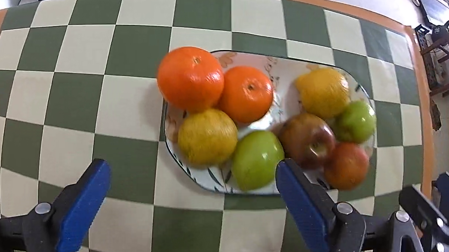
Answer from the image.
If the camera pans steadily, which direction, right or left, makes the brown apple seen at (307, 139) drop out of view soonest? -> Left
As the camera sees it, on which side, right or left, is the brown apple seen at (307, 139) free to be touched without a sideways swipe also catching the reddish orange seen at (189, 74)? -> Right
